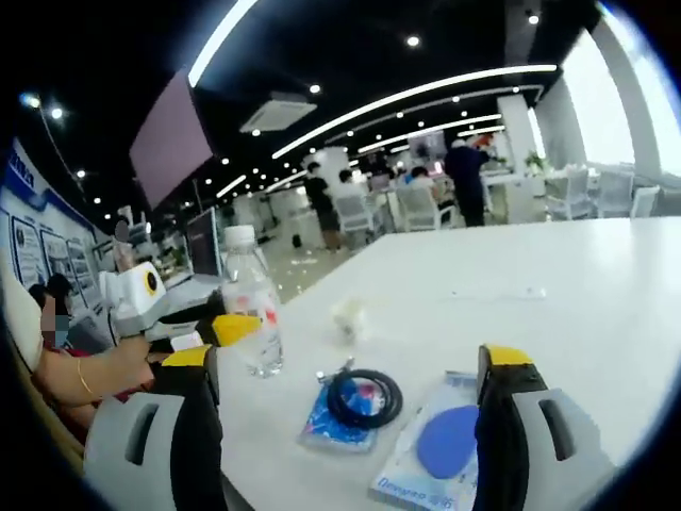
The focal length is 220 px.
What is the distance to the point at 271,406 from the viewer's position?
314 mm

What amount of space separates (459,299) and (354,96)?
410.2 centimetres

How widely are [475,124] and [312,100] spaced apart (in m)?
4.43

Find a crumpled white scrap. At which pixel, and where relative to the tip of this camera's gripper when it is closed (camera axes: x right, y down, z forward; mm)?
[348, 315], offset (-7, 69, 293)

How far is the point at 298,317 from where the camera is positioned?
0.62 meters

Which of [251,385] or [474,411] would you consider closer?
[474,411]

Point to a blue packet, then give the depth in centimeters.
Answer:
(325, 425), 23.7 centimeters

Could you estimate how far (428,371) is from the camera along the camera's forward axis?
315 millimetres

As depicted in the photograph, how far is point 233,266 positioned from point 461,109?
6.50 m

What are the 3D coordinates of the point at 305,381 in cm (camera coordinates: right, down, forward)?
(-7.5, 24.5, 36.6)

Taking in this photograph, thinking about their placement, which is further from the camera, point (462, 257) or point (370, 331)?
point (462, 257)

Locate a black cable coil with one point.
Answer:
(364,397)

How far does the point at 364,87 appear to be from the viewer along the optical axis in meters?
3.12

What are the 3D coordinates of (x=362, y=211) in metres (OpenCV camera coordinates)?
(0.211, -0.518, 2.941)

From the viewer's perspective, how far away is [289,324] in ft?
1.94

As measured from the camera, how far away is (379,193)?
11.739 feet

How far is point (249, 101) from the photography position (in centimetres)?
252.1

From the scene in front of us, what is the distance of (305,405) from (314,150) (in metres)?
5.85

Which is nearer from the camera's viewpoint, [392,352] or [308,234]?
[392,352]

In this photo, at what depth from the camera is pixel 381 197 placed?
3.65 m

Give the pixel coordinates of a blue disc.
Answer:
[431,452]
